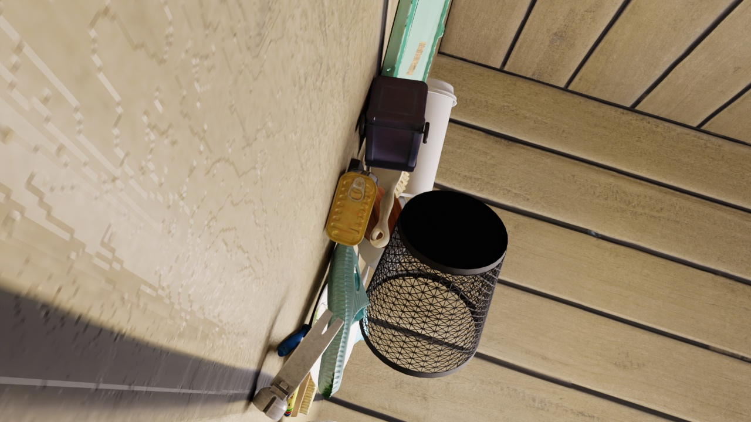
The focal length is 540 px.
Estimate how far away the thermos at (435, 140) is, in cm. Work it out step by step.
Opposite edges: (438, 79), (411, 197)
True size across the line of sight: about 23.9 cm
Apparent size = sqrt((438 - 411)^2 + (197 - 79)^2) = 121 px
Distance from the camera = focal length * true size / apparent size = 540 * 23.9 / 121 = 106.7 cm
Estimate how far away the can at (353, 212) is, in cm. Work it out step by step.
Opposite edges: (360, 170), (339, 243)
True size across the line of sight: about 10.6 cm
Apparent size = sqrt((360 - 339)^2 + (243 - 170)^2) = 76 px
Distance from the camera = focal length * true size / apparent size = 540 * 10.6 / 76 = 75.3 cm
